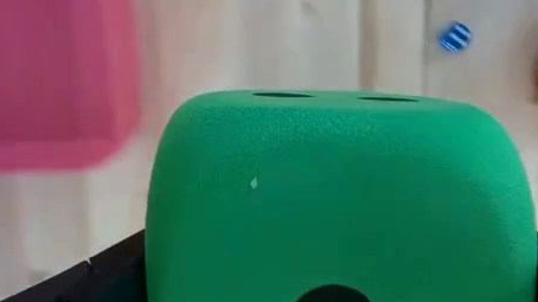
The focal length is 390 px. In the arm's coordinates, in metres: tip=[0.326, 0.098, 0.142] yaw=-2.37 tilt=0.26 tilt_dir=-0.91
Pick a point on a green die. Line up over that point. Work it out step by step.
Green die: at (338, 238)
Going straight down, the gripper lands at: (335, 231)
Gap right in the image ≈ -0.005 m
Gap up in the image ≈ 0.009 m
Image right, in the arm's axes = (cos(yaw), sin(yaw)) = (cos(-2.37), sin(-2.37)) = (-0.717, -0.697)
Image up, in the arm's axes = (-sin(yaw), cos(yaw)) = (0.697, -0.717)
Move = gap right × image right + gap up × image up = -0.005 × (-0.717, -0.697) + 0.009 × (0.697, -0.717) = (0.010, -0.003) m
Target = tip + move = (0.326, 0.098) + (0.010, -0.003) = (0.336, 0.095) m
Distance to move = √(0.010² + (-0.003)²) = 0.010 m
Lined up before the move (within 0.02 m)? 0.010 < 0.02, so yes
